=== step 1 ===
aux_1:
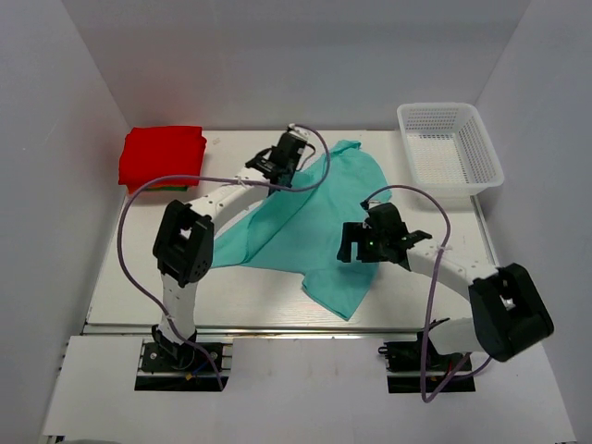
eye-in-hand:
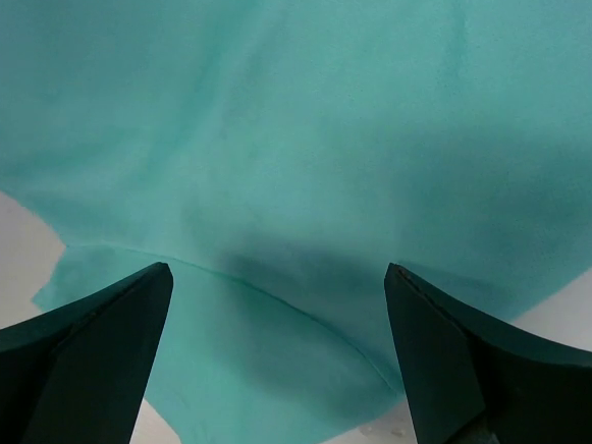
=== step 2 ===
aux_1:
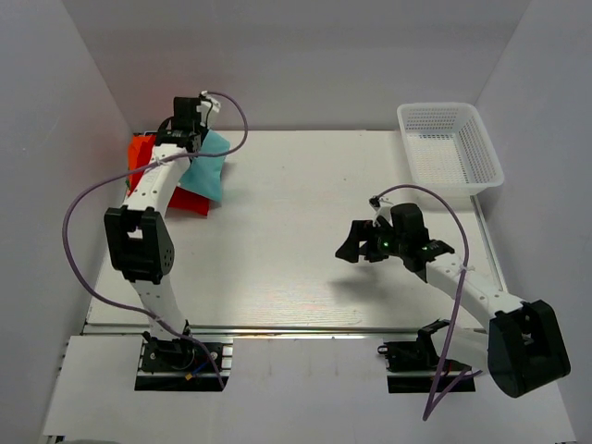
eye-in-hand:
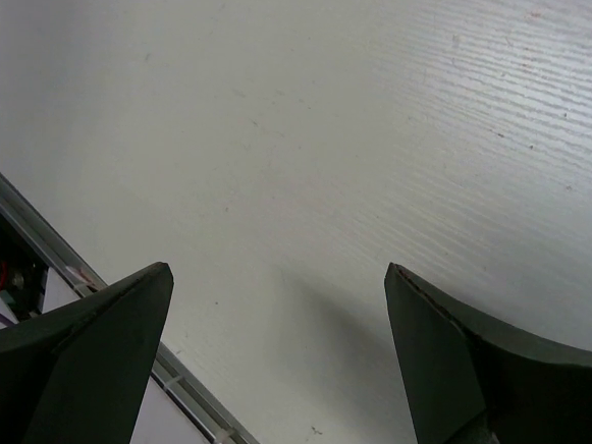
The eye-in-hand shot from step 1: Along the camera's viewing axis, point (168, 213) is eight inches out.
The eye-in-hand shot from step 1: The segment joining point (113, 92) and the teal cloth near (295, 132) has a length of four inches.
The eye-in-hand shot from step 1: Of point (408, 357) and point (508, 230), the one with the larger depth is point (508, 230).
